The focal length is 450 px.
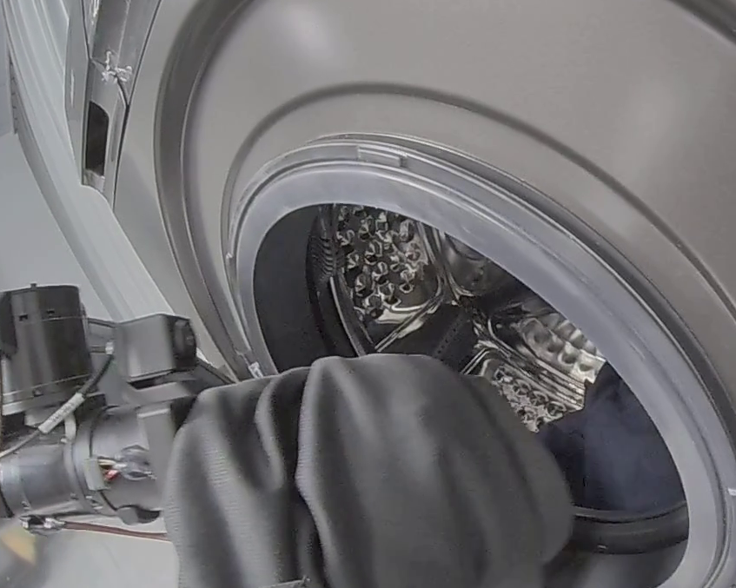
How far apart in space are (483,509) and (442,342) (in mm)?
372

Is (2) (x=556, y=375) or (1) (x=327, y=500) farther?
(2) (x=556, y=375)

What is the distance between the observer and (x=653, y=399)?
0.113 metres

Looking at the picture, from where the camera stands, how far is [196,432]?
18.1 centimetres

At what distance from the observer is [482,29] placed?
0.342 feet

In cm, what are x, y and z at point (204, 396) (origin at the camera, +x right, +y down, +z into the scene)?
(-7.2, 4.2, 19.7)

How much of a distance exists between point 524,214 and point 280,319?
232 mm

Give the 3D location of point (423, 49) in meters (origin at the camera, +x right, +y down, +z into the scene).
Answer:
(0.012, -0.069, 0.121)

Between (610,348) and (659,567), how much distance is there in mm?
194

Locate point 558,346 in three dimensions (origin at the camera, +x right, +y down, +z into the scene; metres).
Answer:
(0.240, 0.065, 0.538)

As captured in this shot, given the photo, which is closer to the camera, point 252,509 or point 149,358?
point 252,509

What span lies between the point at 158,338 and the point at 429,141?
0.164 m

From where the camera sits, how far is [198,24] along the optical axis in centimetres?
17.9

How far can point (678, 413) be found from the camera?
107 millimetres

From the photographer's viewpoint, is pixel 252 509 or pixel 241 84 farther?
pixel 241 84

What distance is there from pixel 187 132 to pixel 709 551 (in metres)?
0.324

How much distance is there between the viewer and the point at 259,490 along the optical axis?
0.168 metres

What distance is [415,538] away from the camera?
0.561ft

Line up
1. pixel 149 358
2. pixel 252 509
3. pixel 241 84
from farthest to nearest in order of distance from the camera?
pixel 149 358 → pixel 241 84 → pixel 252 509

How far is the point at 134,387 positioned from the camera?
8.81 inches

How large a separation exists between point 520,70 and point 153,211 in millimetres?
303

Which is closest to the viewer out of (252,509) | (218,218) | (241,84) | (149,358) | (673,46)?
(673,46)

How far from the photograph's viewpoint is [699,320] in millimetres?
97
